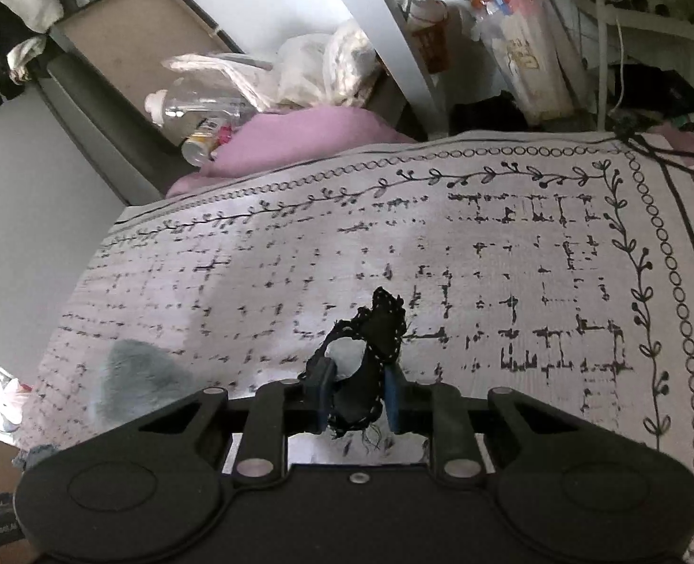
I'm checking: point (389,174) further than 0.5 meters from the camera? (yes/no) No.
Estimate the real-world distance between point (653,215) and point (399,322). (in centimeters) 20.7 centimeters.
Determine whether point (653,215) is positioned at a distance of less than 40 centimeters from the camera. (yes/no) Yes.
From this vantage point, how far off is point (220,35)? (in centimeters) 69.0 centimeters.
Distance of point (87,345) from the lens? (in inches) 13.8 inches.
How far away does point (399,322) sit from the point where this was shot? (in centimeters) 14.6 centimeters.
